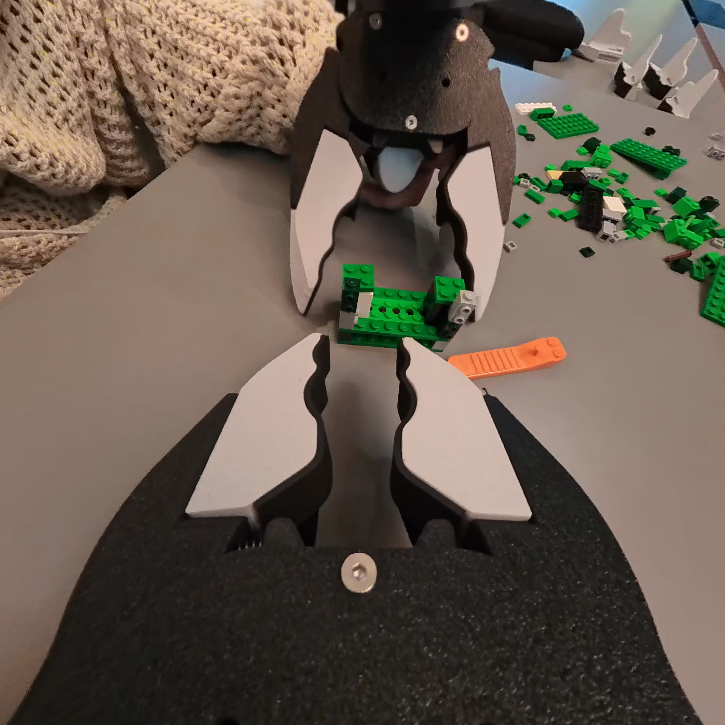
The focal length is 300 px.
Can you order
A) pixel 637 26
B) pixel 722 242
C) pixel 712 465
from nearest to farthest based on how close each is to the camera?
pixel 712 465 < pixel 722 242 < pixel 637 26

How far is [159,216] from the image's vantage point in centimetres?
21.1

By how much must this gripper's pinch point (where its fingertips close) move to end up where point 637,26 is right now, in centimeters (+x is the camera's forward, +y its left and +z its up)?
(49.7, -58.0, 69.6)

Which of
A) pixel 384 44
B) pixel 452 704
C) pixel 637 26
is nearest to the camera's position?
pixel 452 704

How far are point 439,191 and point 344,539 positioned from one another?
7.37 inches

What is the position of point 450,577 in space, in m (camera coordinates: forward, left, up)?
(0.049, -0.014, -0.035)

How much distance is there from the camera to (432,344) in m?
0.180

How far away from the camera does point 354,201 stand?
16.2cm

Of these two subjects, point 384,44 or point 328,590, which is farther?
point 384,44

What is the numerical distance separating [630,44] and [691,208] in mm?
604

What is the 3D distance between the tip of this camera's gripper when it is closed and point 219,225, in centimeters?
15.0

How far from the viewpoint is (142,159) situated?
0.273 m

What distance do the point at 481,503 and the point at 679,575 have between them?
0.541 ft

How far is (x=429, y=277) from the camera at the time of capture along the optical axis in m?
0.214

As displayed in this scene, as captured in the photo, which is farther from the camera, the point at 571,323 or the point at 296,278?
the point at 571,323

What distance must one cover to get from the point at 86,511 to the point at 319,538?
0.100 meters

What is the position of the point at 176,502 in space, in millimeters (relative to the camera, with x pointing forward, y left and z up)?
(63, 39, -29)

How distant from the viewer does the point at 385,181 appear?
0.611 ft

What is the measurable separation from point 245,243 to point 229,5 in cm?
15.6

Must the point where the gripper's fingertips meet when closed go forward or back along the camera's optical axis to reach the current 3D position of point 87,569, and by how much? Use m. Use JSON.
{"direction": "back", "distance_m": 0.090}

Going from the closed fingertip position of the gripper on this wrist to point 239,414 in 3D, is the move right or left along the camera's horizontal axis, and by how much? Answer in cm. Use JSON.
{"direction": "left", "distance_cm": 3.4}

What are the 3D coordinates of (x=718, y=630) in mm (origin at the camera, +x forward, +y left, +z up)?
(136, -159, -120)

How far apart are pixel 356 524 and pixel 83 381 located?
0.154 meters

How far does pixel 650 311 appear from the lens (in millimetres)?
222

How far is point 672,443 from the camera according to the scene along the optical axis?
6.92 inches

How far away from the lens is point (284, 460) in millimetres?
72
